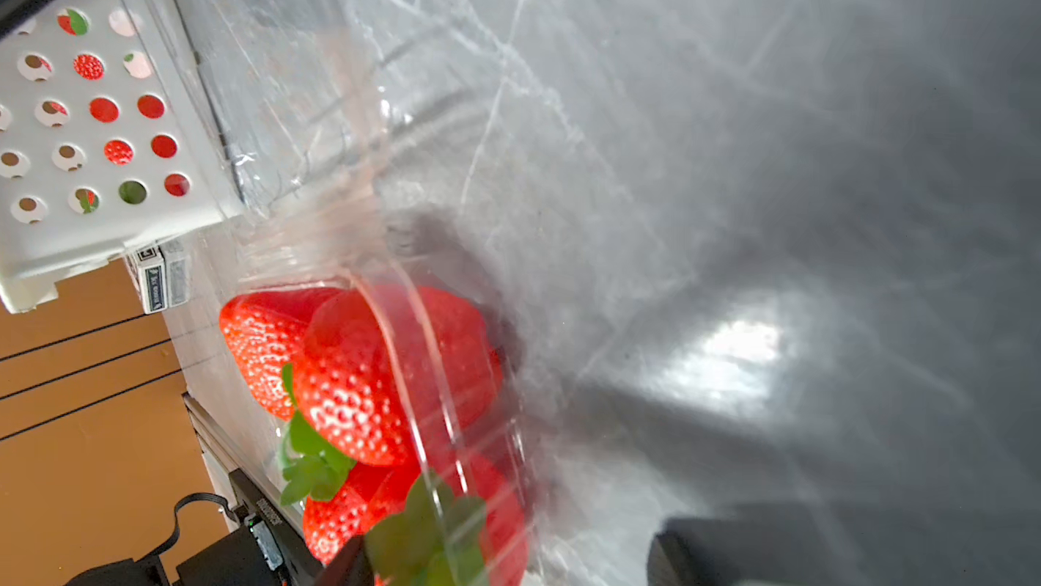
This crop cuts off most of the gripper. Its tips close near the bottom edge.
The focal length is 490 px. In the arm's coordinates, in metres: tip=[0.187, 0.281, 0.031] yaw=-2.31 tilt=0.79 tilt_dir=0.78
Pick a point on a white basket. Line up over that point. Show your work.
White basket: pixel (80, 152)
Going straight down, the gripper lands at: (583, 500)
Gap right in the picture ≈ -0.193 m
Gap up in the picture ≈ 0.050 m
Picture right, in the arm's axes = (cos(yaw), sin(yaw)) = (cos(-2.31), sin(-2.31)) = (-0.674, -0.739)
Picture up, in the arm's axes = (-sin(yaw), cos(yaw)) = (0.739, -0.674)
Move = gap right * picture right + gap up * picture up = -0.193 * (-0.674, -0.739) + 0.050 * (0.739, -0.674) = (0.167, 0.109) m
New position = tip + move = (0.187, 0.281) + (0.167, 0.109) = (0.354, 0.390) m
Length of the move = sqrt(0.167^2 + 0.109^2) = 0.199 m
Already lined up (within 0.02 m)? 0.199 >= 0.02, so no
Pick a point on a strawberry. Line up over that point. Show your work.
Strawberry: pixel (265, 320)
Going straight down, the gripper lands at: (583, 500)
Gap right in the picture ≈ -0.081 m
Gap up in the picture ≈ 0.022 m
Picture right, in the arm's axes = (cos(yaw), sin(yaw)) = (cos(-2.31), sin(-2.31)) = (-0.674, -0.739)
Picture up, in the arm's axes = (-sin(yaw), cos(yaw)) = (0.739, -0.674)
Move = gap right * picture right + gap up * picture up = -0.081 * (-0.674, -0.739) + 0.022 * (0.739, -0.674) = (0.071, 0.045) m
New position = tip + move = (0.187, 0.281) + (0.071, 0.045) = (0.258, 0.326) m
Length of the move = sqrt(0.071^2 + 0.045^2) = 0.084 m
Already lined up (within 0.02 m)? 0.084 >= 0.02, so no
